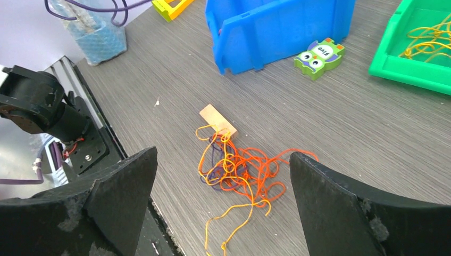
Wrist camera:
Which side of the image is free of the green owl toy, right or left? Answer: left
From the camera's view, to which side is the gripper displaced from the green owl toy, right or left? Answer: left
